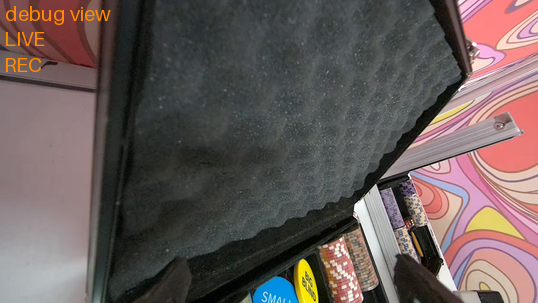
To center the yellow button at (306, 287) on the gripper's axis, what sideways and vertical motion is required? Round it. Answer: right by 1 in, down by 5 in
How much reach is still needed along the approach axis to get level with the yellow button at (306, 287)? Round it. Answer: 3 in
